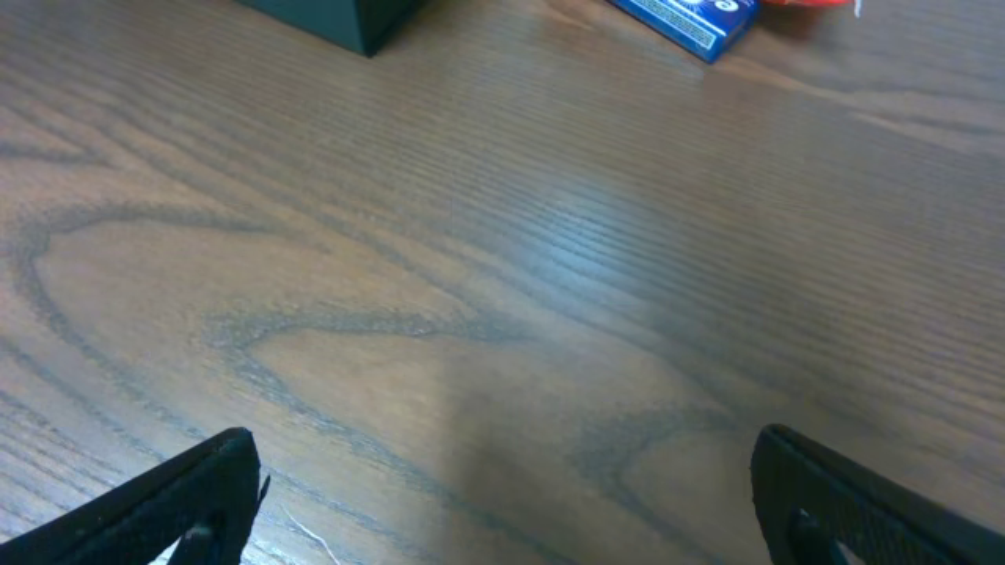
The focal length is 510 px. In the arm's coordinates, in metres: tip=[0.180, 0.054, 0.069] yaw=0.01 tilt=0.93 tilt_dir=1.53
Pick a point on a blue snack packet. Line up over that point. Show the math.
Blue snack packet: at (702, 24)
Spot straight below the gripper: (483, 505)
Offset right in the image ~ 0.106 m
Offset up in the image ~ 0.223 m
Image right, in the arm's axes = (cos(yaw), sin(yaw)) = (cos(0.01), sin(0.01)) = (1.000, 0.010)
Image up, in the arm's axes = (-sin(yaw), cos(yaw)) = (-0.010, 1.000)
Move = offset right * image right + offset up * image up = 0.106 * (1.000, 0.010) + 0.223 * (-0.010, 1.000) = (0.104, 0.224) m
New position = tip + move = (0.180, 0.054) + (0.104, 0.224) = (0.284, 0.278) m
Length of the move = sqrt(0.104**2 + 0.224**2) = 0.247 m
Already lined up (within 0.02 m)? 0.247 >= 0.02, so no
